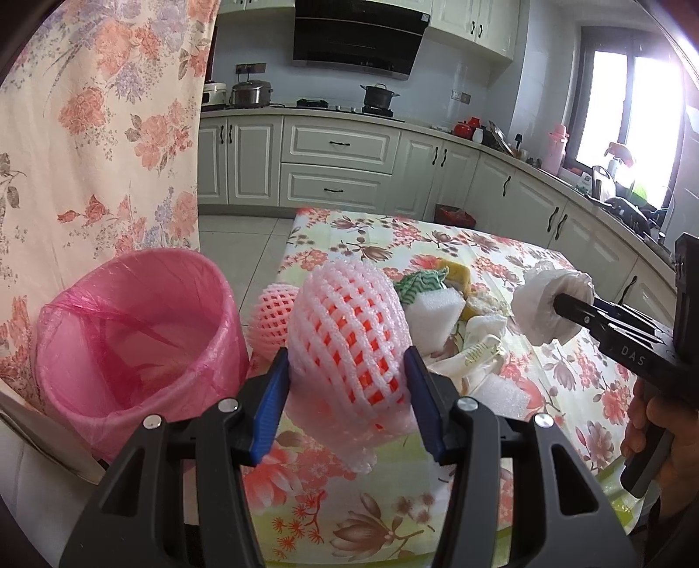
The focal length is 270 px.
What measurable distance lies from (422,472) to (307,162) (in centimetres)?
175.0

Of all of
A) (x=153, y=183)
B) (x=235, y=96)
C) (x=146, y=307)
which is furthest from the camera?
(x=235, y=96)

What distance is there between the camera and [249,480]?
0.572 feet

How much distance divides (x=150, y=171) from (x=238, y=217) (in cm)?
151.4

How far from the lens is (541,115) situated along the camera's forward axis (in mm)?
1351

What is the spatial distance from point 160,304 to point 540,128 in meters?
2.401

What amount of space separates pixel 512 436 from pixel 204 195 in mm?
2104

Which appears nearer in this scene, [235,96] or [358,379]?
[358,379]

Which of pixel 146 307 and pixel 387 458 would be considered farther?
pixel 146 307

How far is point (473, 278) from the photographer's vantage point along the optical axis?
45.7 cm

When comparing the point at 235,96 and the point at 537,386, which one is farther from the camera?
the point at 235,96

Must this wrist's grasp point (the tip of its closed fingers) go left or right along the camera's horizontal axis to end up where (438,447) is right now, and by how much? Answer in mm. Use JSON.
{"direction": "right", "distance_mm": 27}

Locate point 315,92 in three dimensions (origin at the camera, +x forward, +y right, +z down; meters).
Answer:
(1.701, -0.253, -1.528)

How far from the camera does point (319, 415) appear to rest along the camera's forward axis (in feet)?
0.384

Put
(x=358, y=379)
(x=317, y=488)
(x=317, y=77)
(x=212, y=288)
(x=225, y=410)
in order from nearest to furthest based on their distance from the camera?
1. (x=225, y=410)
2. (x=358, y=379)
3. (x=317, y=488)
4. (x=212, y=288)
5. (x=317, y=77)

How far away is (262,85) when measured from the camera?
4.532 feet

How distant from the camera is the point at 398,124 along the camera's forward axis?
1.444 meters

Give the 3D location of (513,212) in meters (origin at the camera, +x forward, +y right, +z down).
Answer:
(1.235, 0.910, -0.415)

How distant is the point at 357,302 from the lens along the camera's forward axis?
0.122 metres

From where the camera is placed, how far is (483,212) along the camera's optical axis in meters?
1.556

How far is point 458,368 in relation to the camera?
23.8 cm

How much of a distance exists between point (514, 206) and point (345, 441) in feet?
5.014

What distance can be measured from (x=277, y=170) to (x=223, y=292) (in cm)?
163.6

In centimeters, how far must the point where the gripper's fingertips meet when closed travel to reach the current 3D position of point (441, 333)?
18.4

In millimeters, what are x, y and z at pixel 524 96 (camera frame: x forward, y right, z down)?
(1283, 1311, -1419)

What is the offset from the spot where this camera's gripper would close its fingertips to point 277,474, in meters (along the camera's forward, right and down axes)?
(0.053, -0.060, 0.124)

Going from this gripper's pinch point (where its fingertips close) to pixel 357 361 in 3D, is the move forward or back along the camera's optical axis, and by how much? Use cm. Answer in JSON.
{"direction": "back", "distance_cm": 2.2}
